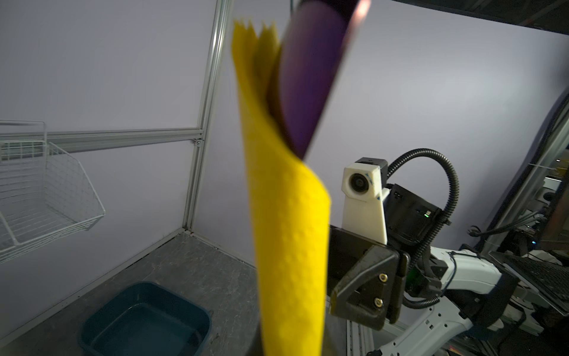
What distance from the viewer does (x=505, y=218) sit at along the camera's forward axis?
0.575 metres

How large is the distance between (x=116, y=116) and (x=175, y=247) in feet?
1.530

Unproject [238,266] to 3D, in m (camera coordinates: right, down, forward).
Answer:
(-0.188, 0.324, 0.758)

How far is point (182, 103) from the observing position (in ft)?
2.217

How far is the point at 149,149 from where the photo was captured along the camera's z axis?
60.9 cm

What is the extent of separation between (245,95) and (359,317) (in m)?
0.184

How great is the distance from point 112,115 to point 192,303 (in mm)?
481

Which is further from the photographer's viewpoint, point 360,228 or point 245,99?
point 360,228

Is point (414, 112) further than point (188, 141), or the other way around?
point (188, 141)

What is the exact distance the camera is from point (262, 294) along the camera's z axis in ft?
0.194

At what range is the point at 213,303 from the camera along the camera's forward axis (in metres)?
0.601

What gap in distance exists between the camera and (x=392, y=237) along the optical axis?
26.2cm

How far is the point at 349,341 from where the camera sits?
0.060m

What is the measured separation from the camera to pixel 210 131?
794 millimetres

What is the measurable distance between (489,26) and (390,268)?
2.363 ft

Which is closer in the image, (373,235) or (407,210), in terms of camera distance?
(373,235)

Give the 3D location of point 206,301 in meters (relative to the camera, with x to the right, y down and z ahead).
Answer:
(-0.247, 0.356, 0.602)
